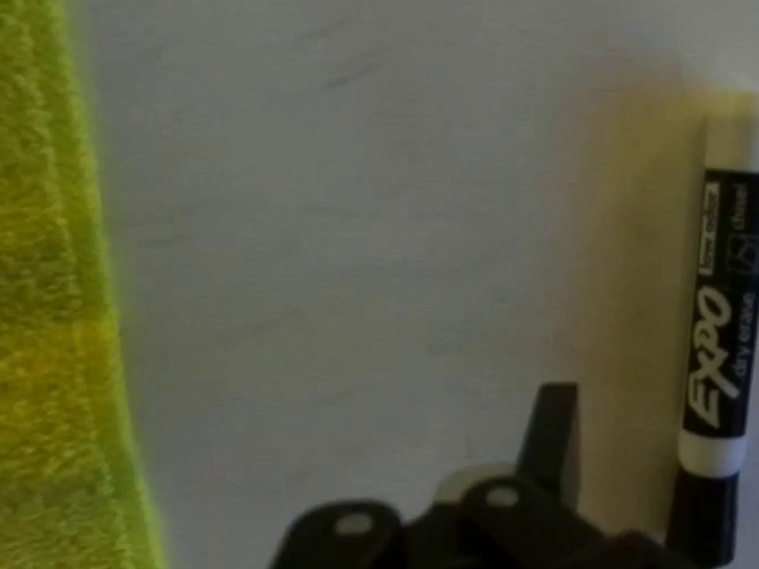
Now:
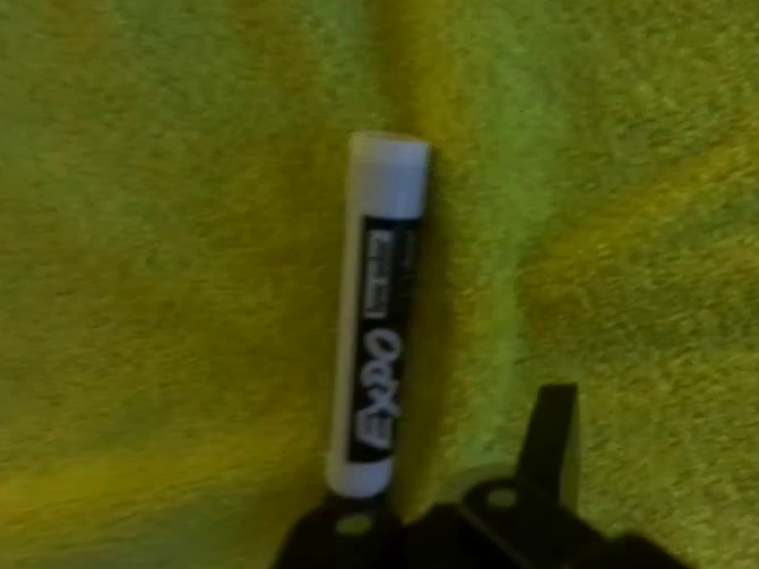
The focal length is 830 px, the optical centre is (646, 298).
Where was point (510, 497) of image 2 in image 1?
on the gripper
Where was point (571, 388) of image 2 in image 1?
on the gripper
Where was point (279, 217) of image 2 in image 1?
out of view
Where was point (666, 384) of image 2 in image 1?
out of view
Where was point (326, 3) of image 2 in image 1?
out of view
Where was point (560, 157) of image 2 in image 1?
out of view
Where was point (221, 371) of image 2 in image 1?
out of view
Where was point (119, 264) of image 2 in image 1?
out of view
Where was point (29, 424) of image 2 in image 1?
out of view
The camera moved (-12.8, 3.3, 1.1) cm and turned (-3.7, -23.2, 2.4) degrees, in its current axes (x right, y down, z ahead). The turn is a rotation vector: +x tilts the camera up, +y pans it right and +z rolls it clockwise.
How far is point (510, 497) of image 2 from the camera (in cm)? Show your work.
Match in image 1: it moves with the camera, so can't triangulate
Depth ≈ 11.4 cm
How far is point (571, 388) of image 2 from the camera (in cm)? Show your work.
Match in image 1: it moves with the camera, so can't triangulate
Depth ≈ 14.9 cm
